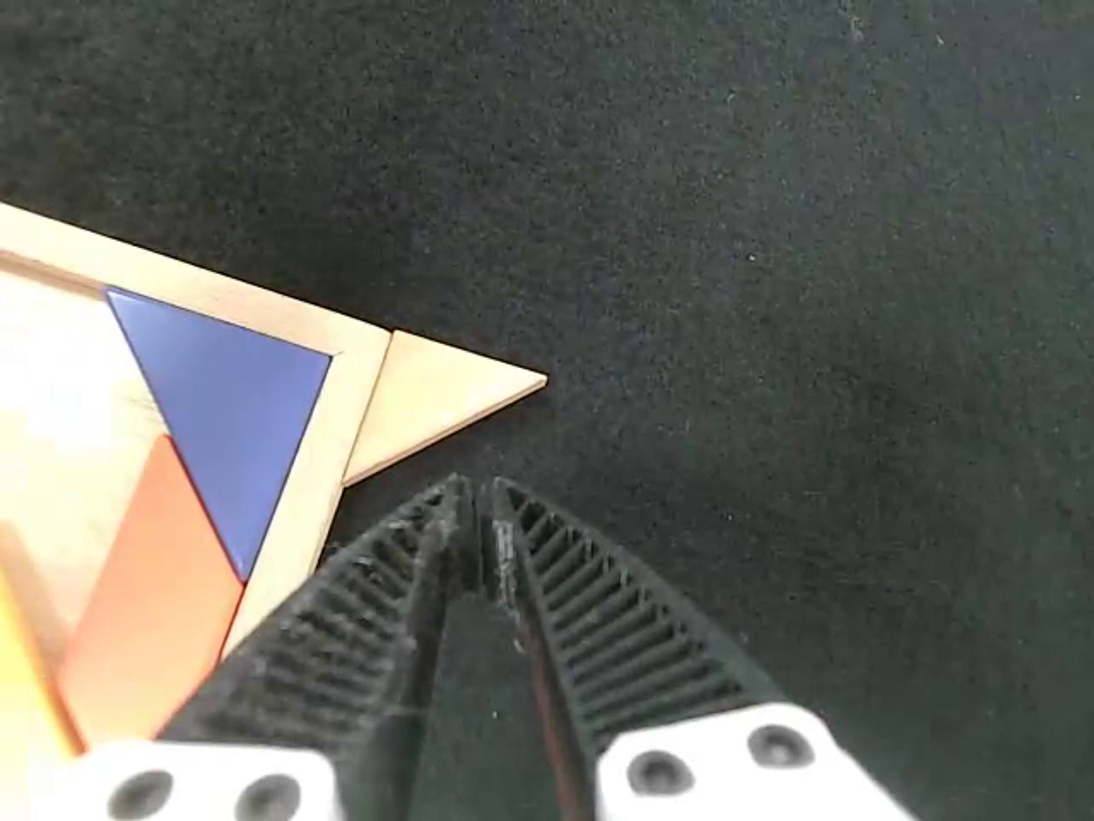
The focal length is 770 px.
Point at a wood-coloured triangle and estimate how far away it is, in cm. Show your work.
Location: (428, 397)
Endpoints: (395, 331), (447, 435)
Apparent size = sqrt((447 - 395)^2 + (435 - 331)^2) = 116 px
Physical size: about 2.6 cm
Distance from the camera = focal length * physical size / apparent size = 770 * 2.6 / 116 = 17.3 cm
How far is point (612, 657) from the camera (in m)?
0.093
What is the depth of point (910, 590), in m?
0.184
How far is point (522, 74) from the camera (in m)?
0.199
